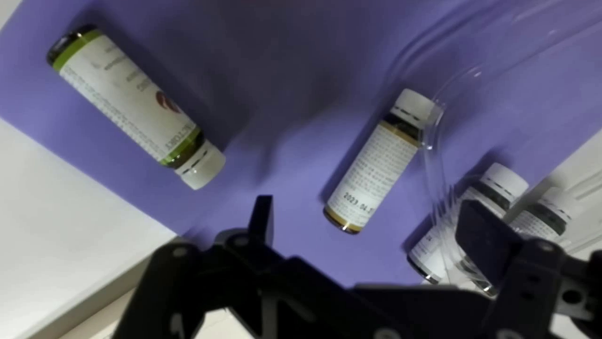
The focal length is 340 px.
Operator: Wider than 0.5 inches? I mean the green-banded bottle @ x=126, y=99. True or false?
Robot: true
